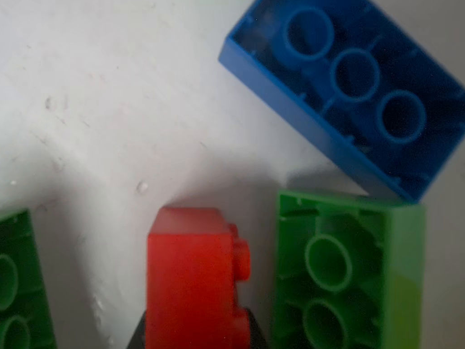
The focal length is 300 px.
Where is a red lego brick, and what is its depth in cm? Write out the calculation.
Location: (198, 328)
Endpoints: (145, 316), (247, 316)
Span in pixels = 247 − 145 = 102 px
Actual span ≈ 2.5 cm
Depth = focal length × actual span ÷ span in pixels = 300 × 2.5 ÷ 102 = 7.4 cm
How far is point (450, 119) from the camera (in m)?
0.082
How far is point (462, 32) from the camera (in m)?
0.104
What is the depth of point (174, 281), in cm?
6.8
